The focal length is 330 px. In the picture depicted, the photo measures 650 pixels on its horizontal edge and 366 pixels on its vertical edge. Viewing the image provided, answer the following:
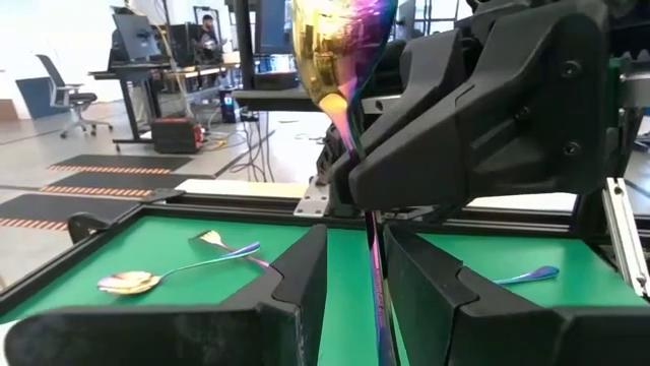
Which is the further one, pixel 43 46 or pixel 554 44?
pixel 43 46

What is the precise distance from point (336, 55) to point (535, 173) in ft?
0.251

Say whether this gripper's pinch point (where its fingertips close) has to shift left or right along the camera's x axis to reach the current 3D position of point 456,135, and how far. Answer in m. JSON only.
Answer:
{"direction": "right", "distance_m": 0.027}

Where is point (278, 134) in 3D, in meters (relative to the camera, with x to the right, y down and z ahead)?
(-0.648, -0.679, 4.348)

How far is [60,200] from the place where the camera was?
276.8 centimetres

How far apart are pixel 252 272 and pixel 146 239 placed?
20.9cm

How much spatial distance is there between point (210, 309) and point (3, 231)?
10.693 ft

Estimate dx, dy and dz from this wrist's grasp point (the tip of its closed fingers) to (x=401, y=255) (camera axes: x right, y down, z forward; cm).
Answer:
(1.0, -0.1, -2.2)

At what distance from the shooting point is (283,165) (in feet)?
10.616

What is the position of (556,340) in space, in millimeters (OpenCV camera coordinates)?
(27, 18, 39)

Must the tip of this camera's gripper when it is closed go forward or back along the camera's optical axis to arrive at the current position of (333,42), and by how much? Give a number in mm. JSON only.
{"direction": "back", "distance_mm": 26}

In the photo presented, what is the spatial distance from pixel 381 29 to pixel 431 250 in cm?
5.8

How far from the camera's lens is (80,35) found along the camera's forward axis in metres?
4.595

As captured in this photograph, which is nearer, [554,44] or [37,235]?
[554,44]

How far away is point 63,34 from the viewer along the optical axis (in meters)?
4.541

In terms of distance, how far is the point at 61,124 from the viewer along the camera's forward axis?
4.968 m

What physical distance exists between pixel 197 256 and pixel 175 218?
0.473 feet

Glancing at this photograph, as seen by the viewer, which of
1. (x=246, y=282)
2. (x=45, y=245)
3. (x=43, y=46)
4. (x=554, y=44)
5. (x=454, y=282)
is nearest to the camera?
(x=454, y=282)

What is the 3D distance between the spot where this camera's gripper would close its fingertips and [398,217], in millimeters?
433

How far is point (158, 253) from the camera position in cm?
48.3

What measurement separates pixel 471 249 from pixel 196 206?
1.531ft

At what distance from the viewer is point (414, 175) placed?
3.75 inches

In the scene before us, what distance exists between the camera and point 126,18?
3.717m

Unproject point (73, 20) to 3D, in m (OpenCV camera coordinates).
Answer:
(-3.539, -2.300, 4.528)

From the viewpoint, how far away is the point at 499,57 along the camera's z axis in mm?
100

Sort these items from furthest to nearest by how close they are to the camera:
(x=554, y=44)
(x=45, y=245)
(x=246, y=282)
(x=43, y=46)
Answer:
1. (x=43, y=46)
2. (x=45, y=245)
3. (x=246, y=282)
4. (x=554, y=44)
